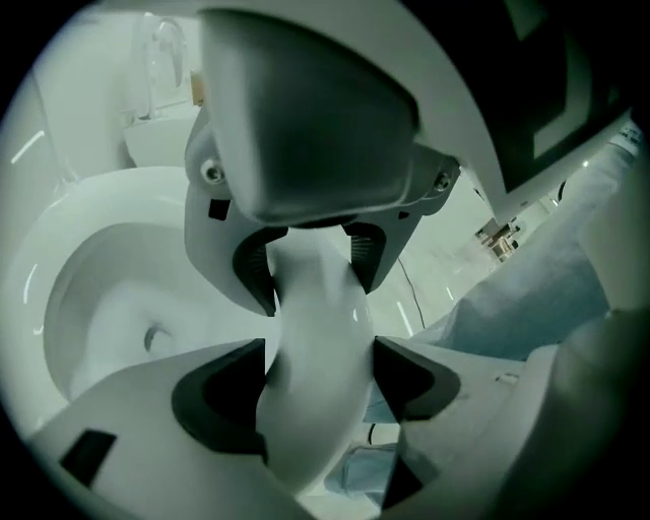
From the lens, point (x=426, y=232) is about 127.3 centimetres away.
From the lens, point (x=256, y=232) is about 7.1 centimetres away.
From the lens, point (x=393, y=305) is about 71.8 centimetres away.
